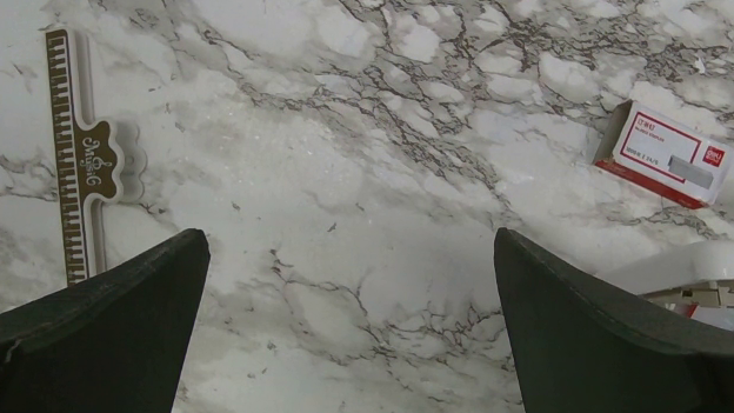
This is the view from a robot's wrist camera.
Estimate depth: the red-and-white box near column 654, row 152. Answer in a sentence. The z-distance from the camera to the red-and-white box near column 654, row 152 is 28.7 centimeters.
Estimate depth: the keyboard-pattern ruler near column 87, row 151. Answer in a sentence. The z-distance from the camera to the keyboard-pattern ruler near column 87, row 151 is 26.7 centimeters.
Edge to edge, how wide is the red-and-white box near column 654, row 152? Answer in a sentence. The red-and-white box near column 654, row 152 is roughly 4.0 centimeters across.
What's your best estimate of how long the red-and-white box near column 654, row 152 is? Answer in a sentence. The length of the red-and-white box near column 654, row 152 is about 7.3 centimeters.
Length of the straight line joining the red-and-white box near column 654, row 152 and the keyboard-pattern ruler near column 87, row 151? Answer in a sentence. The real-world distance between the red-and-white box near column 654, row 152 and the keyboard-pattern ruler near column 87, row 151 is approximately 31.1 centimeters.
